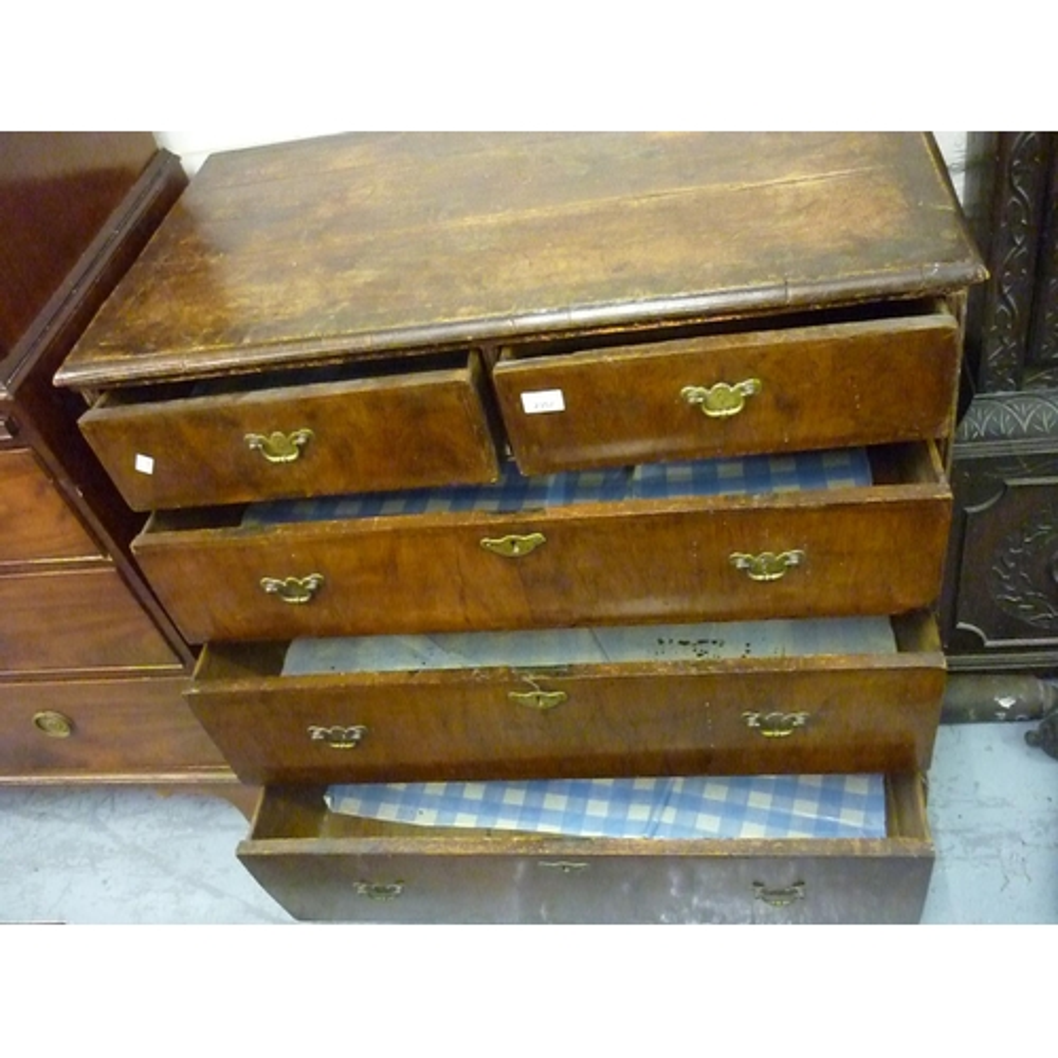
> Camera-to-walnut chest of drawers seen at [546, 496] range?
1.87 meters.
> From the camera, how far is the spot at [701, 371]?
1.62 meters.
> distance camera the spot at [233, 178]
1.99 meters.
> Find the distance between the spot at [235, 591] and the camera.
1.85 meters.
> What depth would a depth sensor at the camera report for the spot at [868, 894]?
1.85 meters.
